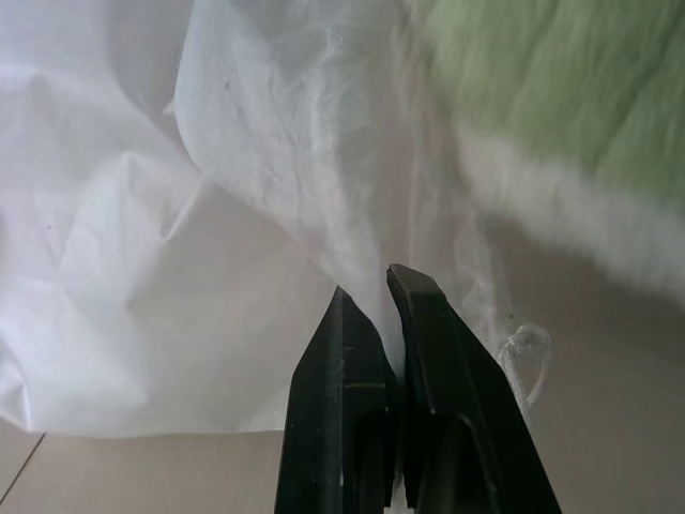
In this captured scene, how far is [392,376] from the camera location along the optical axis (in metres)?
0.06

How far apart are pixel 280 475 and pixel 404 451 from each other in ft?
0.07

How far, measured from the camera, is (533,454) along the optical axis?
5.6 centimetres

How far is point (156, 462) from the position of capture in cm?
18.3

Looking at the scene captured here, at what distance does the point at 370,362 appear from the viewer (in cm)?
6.2

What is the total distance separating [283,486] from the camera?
0.05 meters

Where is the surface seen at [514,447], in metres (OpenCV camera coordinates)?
(0.023, 0.025, 0.056)

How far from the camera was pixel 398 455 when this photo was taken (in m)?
0.07

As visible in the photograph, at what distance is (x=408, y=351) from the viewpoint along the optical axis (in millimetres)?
66

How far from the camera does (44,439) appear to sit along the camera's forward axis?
18.7 cm

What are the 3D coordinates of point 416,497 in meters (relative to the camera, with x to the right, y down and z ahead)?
(0.011, 0.037, 0.065)

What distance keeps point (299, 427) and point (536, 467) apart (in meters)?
0.03
